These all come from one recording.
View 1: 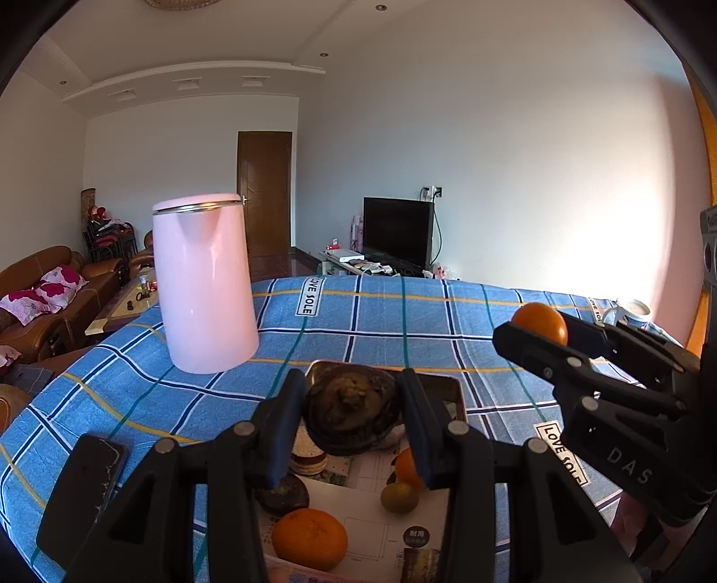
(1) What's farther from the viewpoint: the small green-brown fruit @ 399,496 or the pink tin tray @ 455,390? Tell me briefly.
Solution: The pink tin tray, by depth.
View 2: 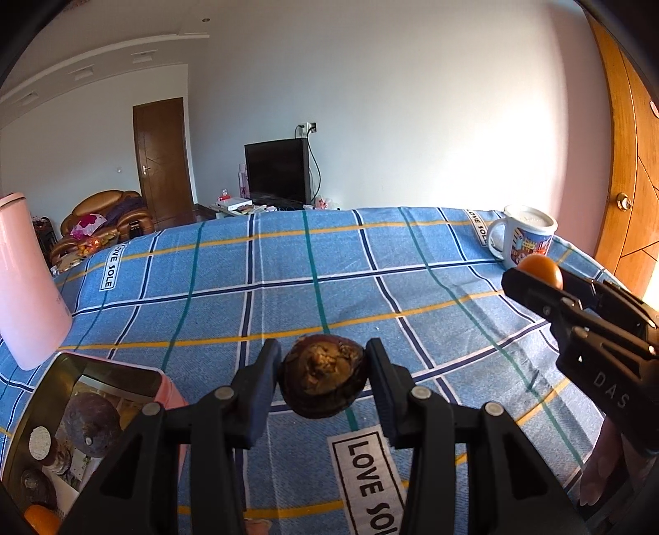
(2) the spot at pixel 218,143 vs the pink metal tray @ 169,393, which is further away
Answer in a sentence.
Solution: It's the spot at pixel 218,143.
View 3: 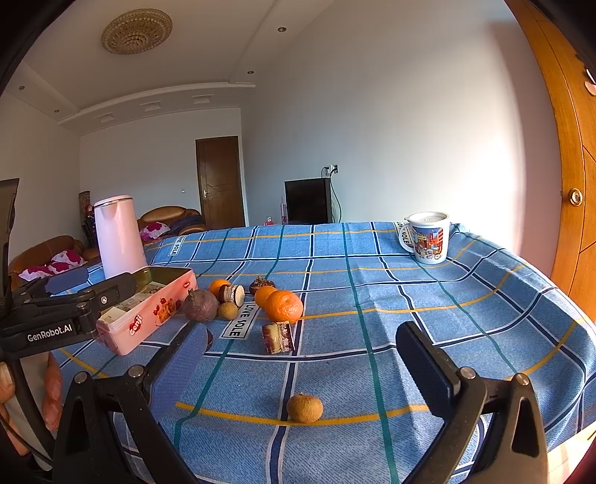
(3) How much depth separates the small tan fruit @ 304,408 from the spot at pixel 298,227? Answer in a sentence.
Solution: Depth difference is 45.2 cm.
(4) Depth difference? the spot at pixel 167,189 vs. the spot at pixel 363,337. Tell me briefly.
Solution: Around 348.9 cm, I think.
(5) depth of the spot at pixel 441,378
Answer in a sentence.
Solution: It's about 6.2 cm away.
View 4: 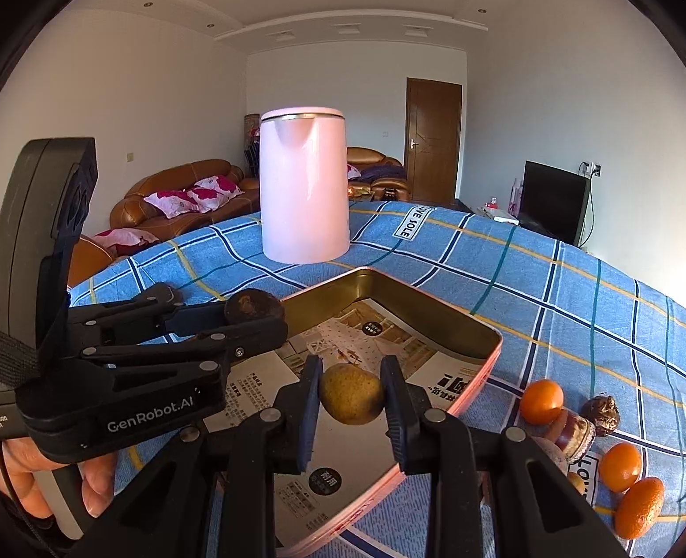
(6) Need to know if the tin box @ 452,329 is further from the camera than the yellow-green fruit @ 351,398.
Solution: Yes
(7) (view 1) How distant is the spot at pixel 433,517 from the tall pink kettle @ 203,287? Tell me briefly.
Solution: 31.9 cm or so.
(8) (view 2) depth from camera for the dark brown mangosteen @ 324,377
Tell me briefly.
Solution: About 9.6 cm.
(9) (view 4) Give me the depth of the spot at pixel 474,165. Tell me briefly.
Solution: Depth: 330.1 cm.
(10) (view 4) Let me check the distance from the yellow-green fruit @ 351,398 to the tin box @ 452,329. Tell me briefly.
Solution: About 14.9 cm apart.
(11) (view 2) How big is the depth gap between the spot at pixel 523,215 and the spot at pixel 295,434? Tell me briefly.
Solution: Around 15.2 cm, I think.
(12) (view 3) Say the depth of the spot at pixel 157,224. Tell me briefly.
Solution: About 321.2 cm.
